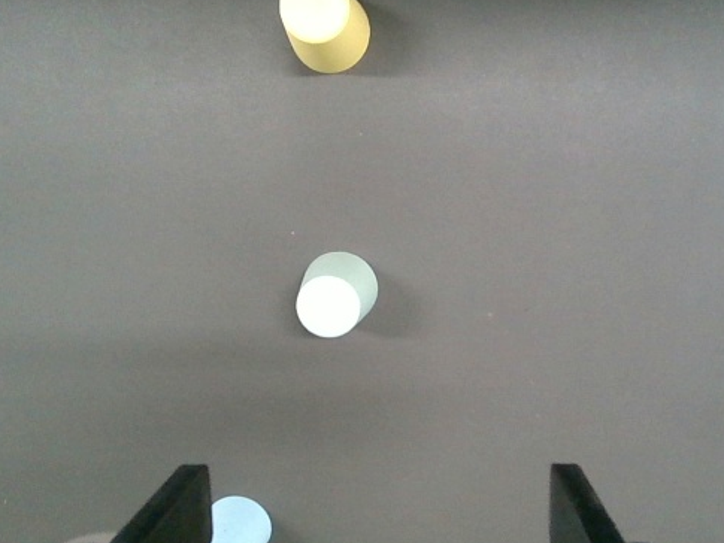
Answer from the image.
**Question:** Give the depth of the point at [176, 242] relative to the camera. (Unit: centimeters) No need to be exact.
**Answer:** 61 cm.

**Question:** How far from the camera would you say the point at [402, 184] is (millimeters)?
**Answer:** 576 mm.

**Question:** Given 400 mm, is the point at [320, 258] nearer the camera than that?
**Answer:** No.

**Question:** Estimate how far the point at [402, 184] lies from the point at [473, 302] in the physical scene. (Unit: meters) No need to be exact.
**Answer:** 0.14 m.

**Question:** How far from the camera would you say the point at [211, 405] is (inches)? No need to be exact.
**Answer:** 25 in.

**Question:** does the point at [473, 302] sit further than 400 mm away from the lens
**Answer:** Yes.

